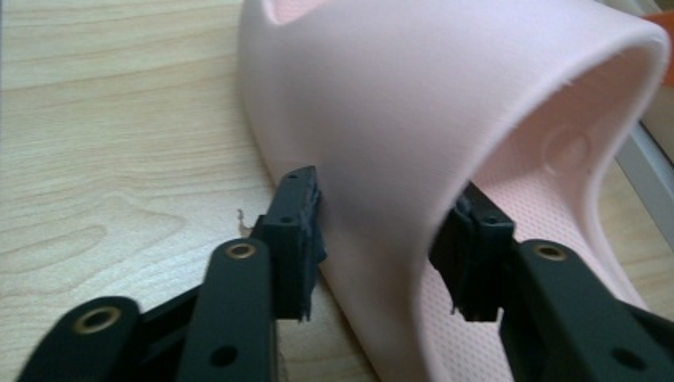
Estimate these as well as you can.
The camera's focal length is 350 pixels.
(1) Which is the closer of the two, pixel (336, 56) or pixel (528, 50)?
Solution: In this photo, of pixel (336, 56) and pixel (528, 50), the one closer to the camera is pixel (528, 50).
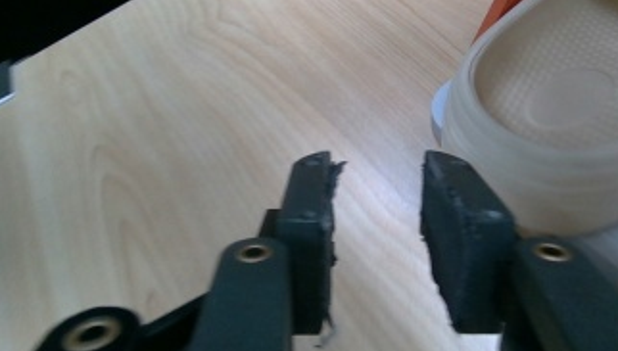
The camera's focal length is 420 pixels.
(2) Which is the closer of the two, pixel (98, 259) or pixel (359, 286)?
Solution: In this photo, of pixel (98, 259) and pixel (359, 286), the one closer to the camera is pixel (359, 286).
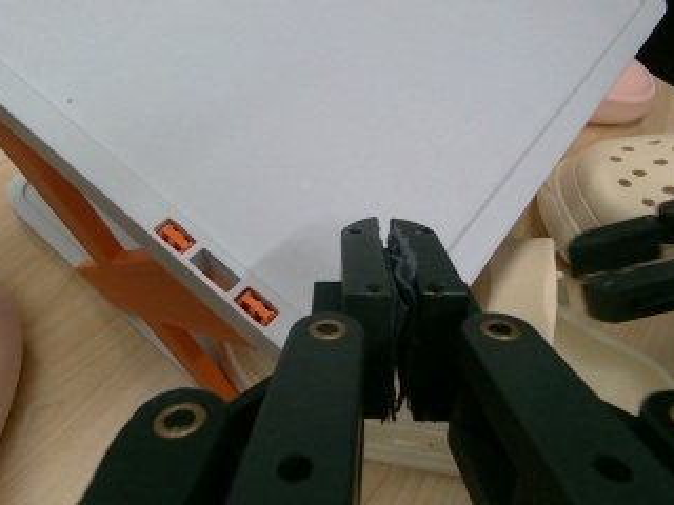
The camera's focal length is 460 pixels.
(3) Which is the closer of the two, the orange support near (119, 261) or the tray near (314, 116)?
Solution: In this photo, of the orange support near (119, 261) and the tray near (314, 116), the one closer to the camera is the tray.
